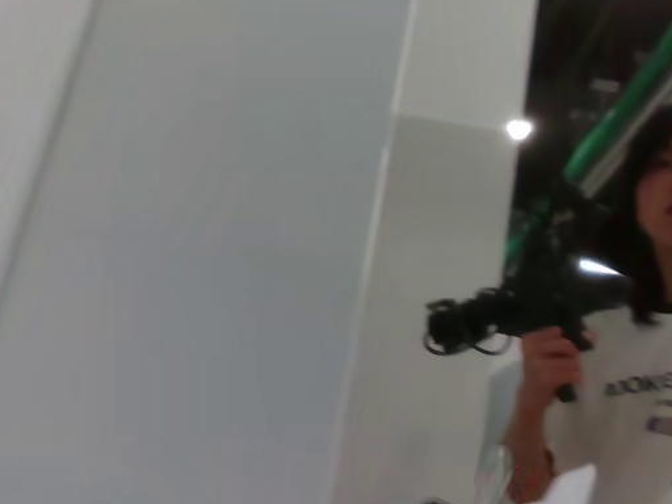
> Could you tell me how far apart the point at 269,490 and the point at 53,38 really are?
[a] 253 mm
[b] 525 mm
[c] 176 mm
[d] 365 mm
[b] 525 mm
> Depth to the point at 59,0, please.
[a] 1342 mm
[b] 843 mm
[b] 843 mm
> Give me the depth of the point at 147,180.
[a] 883 mm
[b] 458 mm
[a] 883 mm
> Work out how far the point at 147,173 is from the camera's viewpoint.
[a] 1867 mm
[b] 885 mm
[c] 1285 mm
[d] 609 mm
[b] 885 mm
> Tell me how far into the scene the point at 99,494 sits, measured from the camera.
[a] 1537 mm
[b] 797 mm
[b] 797 mm
> Where along the depth axis is the point at 53,38, counting from the camera?
[a] 1598 mm
[b] 3028 mm
[c] 844 mm
[c] 844 mm
